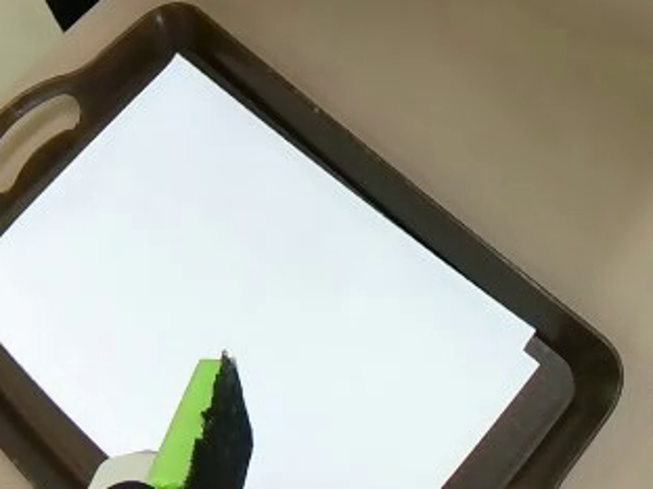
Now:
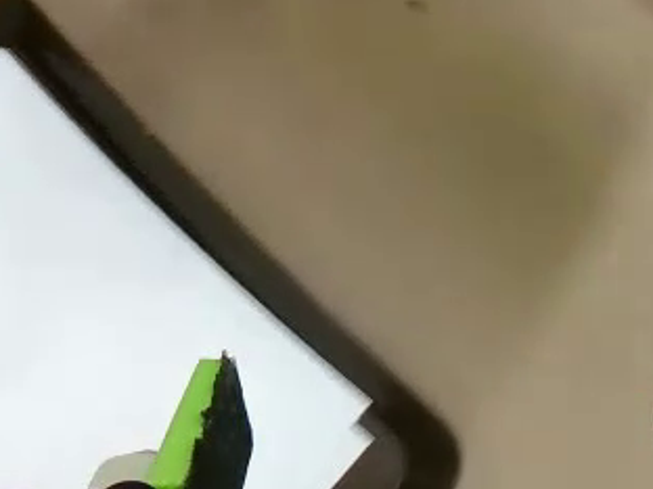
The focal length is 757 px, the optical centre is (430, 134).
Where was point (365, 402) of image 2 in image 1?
[529, 331]
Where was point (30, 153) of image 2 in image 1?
[213, 140]
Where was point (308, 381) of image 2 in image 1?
[478, 314]
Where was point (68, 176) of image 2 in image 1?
[249, 156]
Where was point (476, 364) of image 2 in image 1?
[632, 289]
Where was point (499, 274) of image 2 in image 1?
[648, 205]
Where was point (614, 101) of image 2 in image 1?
out of view
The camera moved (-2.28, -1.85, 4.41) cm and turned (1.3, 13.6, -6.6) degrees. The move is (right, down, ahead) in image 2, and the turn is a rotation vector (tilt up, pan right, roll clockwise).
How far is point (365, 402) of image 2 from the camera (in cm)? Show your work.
In image 1: (529, 331)
Lens distortion: too large to triangulate
Estimated depth ≈ 39.1 cm
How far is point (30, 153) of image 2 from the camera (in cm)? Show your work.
In image 1: (213, 140)
Lens distortion: too large to triangulate
Estimated depth ≈ 38.2 cm
